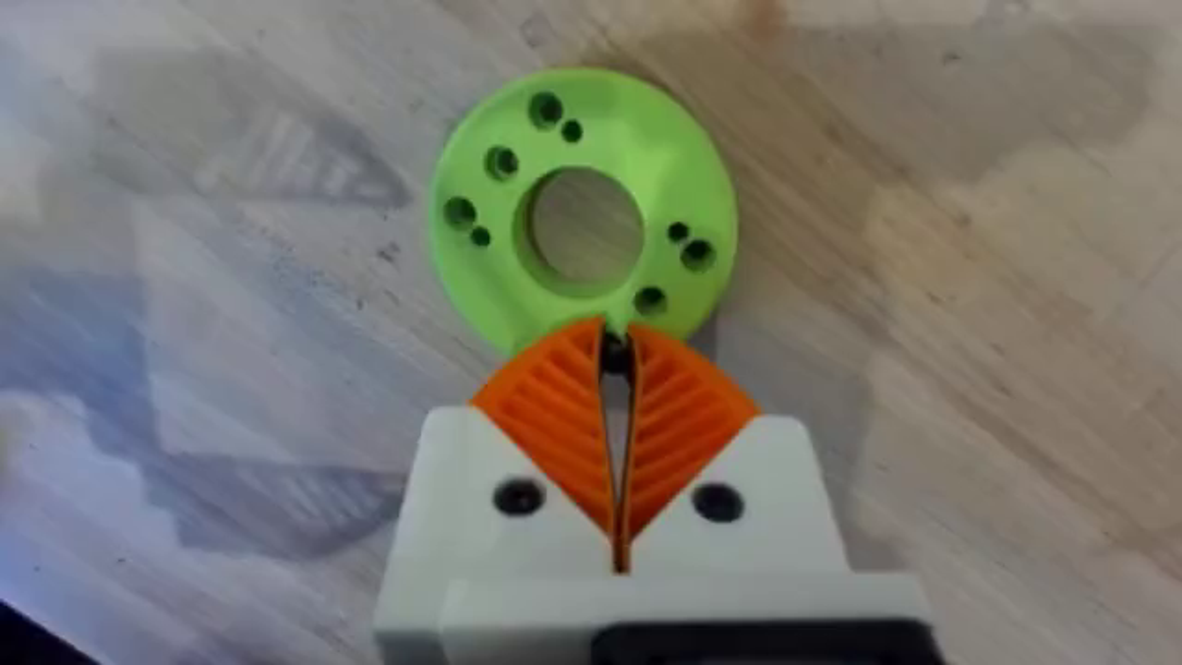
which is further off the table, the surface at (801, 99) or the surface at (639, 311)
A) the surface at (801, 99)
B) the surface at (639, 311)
B
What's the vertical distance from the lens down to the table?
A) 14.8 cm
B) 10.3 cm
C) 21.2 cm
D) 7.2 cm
C
